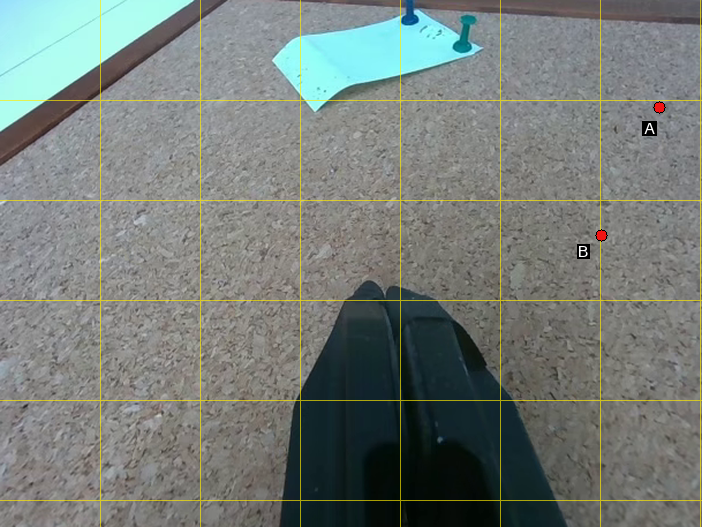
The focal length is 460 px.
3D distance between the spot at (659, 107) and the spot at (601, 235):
63 millimetres
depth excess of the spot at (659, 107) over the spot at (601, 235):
30 millimetres
